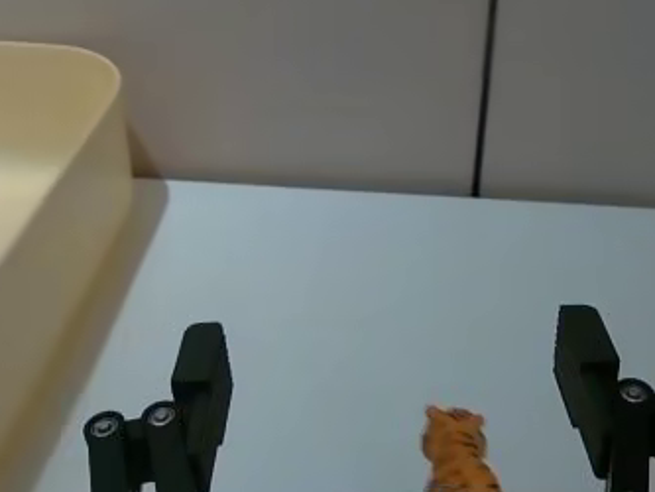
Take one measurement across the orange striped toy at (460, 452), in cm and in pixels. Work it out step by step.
Physical span ~ 2.1 cm
Opposite edges: (423, 452), (486, 452)
Apparent span = 486 - 423 = 63 px
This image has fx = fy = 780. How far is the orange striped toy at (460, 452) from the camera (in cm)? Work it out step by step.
Distance from the camera = focal length * physical span / apparent span = 780 * 2.1 / 63 = 26.0 cm
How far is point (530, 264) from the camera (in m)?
0.402
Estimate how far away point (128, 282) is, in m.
0.379
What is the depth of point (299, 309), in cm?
37.2
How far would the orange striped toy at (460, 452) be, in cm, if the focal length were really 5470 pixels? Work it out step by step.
Distance from the camera = focal length * physical span / apparent span = 5470 * 2.1 / 63 = 182.3 cm
